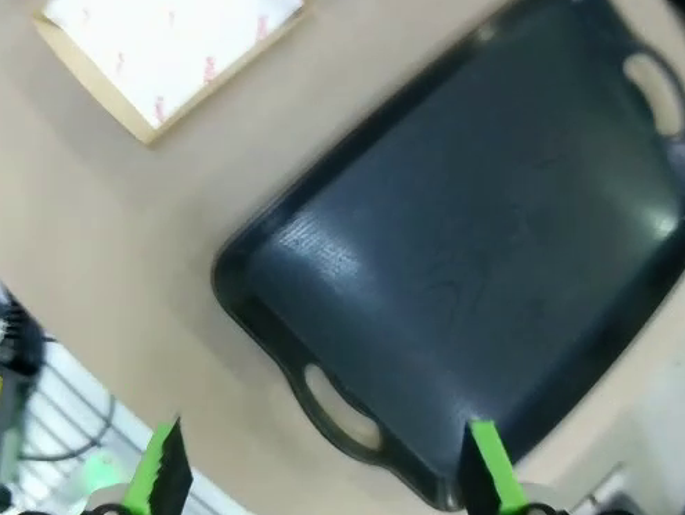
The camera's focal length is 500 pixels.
> How far from the camera would you say the point at (291, 395) is? Answer in m.
0.342 metres
> does the point at (205, 406) sit further than 0.52 metres away from the lens
(yes/no)
no
> Estimate the camera's range to the point at (534, 86). Answer in m.
0.355 metres
